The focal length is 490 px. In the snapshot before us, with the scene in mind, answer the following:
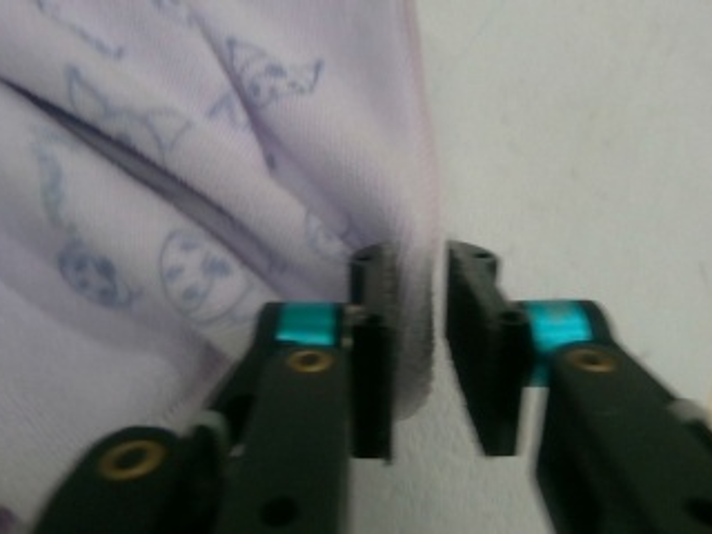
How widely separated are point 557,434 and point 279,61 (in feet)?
0.390

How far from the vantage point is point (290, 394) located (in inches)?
2.47

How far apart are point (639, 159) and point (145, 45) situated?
165mm

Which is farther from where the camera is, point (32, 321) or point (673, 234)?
point (673, 234)

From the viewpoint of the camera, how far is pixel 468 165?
163 millimetres

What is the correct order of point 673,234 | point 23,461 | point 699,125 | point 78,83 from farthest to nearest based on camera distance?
point 699,125 > point 673,234 > point 78,83 > point 23,461

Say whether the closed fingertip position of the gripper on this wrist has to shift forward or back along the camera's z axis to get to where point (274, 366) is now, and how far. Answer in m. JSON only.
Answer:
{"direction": "back", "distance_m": 0.043}

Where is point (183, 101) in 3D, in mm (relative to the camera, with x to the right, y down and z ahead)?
(-44, -43, 126)

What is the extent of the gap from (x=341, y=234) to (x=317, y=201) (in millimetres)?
11

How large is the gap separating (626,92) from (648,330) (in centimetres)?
9.8

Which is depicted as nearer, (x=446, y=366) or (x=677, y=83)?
(x=446, y=366)

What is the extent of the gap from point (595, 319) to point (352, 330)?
0.039 metres

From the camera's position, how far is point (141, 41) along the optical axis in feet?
0.423

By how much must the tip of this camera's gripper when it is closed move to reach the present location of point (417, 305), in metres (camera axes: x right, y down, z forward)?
(0.002, 0.002, -0.006)

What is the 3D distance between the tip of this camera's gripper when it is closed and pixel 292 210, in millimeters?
34

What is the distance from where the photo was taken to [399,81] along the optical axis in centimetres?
13.9

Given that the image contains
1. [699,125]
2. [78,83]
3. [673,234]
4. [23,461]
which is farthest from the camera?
[699,125]

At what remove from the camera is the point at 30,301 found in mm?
110

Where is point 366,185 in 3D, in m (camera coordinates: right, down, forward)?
(0.002, -0.019, 0.116)

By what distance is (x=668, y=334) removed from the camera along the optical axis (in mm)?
144

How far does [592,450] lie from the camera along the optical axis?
5.3cm

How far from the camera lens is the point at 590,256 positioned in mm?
153

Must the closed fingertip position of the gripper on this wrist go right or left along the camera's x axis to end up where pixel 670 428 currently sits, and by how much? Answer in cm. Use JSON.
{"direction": "right", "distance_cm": 2.4}

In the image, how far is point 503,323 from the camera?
75 mm

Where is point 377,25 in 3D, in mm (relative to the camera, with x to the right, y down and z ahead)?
(6, -72, 144)

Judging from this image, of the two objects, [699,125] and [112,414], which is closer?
[112,414]
